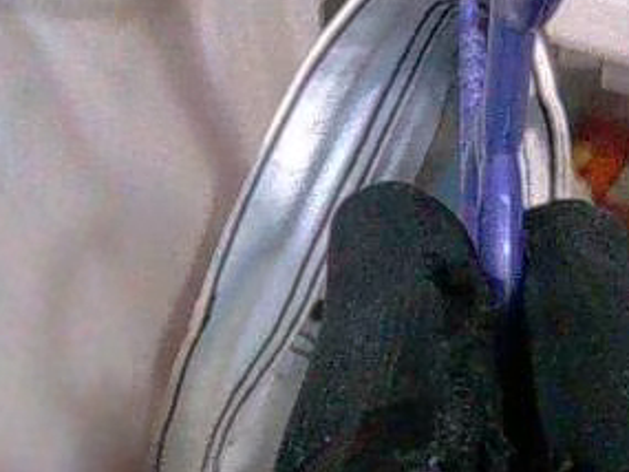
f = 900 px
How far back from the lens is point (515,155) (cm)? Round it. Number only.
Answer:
8
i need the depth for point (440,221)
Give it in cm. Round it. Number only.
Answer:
8
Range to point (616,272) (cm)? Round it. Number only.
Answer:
8
